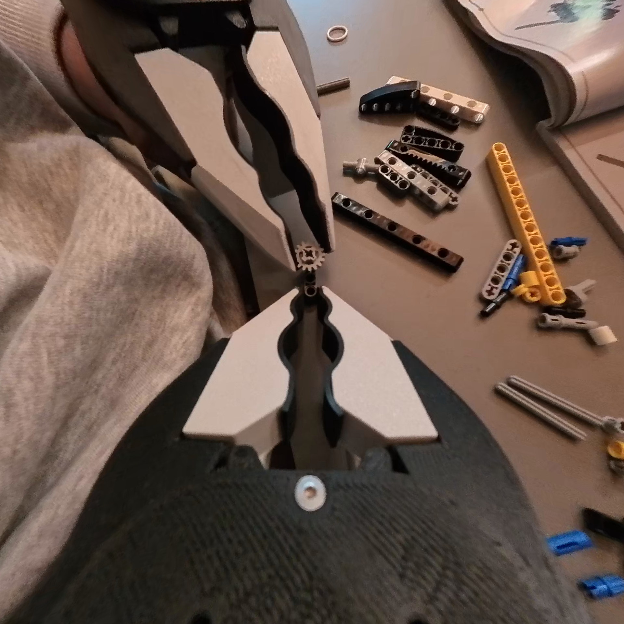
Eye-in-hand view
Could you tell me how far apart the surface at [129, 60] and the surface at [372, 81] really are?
around 17 centimeters
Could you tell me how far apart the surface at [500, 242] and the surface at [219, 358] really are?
around 16 centimeters
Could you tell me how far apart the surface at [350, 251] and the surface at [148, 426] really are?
around 13 centimeters
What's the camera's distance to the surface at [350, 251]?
around 16 centimeters
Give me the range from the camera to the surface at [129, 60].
around 10 centimeters
